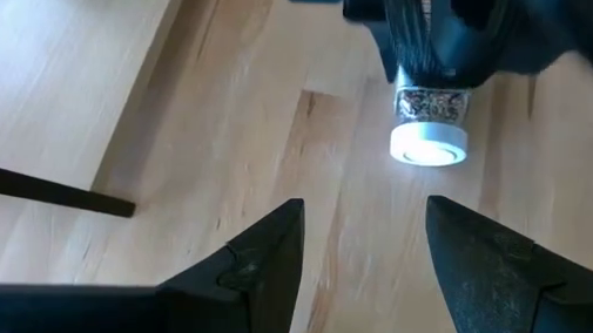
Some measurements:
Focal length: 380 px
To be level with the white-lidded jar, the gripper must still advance 0.070 m.
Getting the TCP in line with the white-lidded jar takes 0.037 m to the right and 0.002 m up.
